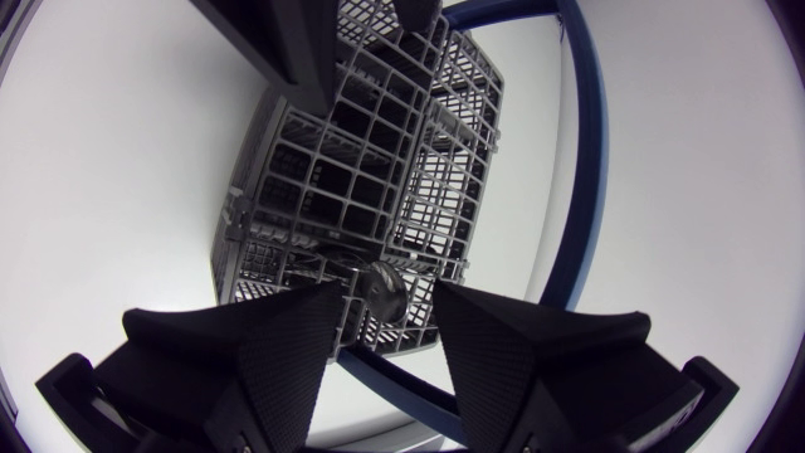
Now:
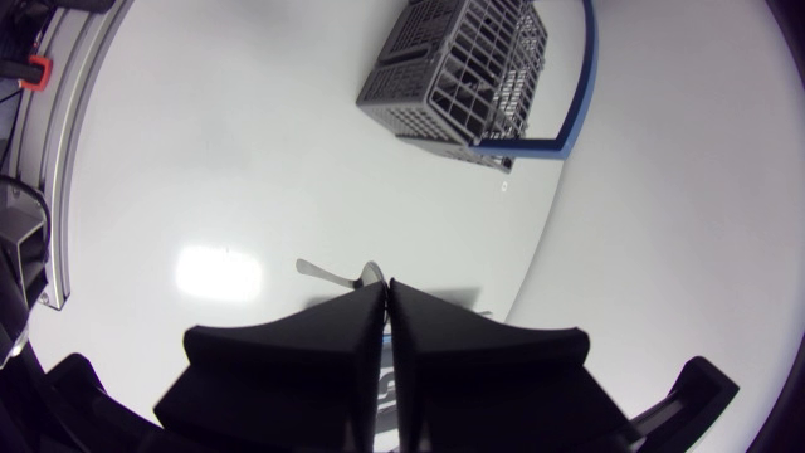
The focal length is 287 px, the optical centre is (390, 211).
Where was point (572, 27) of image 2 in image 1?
[545, 50]
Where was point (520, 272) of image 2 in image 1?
hidden
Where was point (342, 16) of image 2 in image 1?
[161, 124]
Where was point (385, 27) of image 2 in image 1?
[228, 120]
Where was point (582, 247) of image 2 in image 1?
hidden
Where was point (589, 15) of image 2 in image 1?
[578, 41]
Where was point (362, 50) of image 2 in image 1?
[195, 170]
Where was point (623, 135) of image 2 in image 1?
[615, 181]
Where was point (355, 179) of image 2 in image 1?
hidden
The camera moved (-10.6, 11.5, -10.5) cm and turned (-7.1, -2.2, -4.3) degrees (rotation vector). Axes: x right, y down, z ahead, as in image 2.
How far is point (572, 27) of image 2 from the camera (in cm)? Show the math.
Same point in image 1: (545, 50)
Lens distortion: too large to triangulate
Depth ≈ 56.5 cm
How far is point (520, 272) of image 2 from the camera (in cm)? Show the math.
Same point in image 1: hidden, so can't triangulate
Depth ≈ 65.6 cm
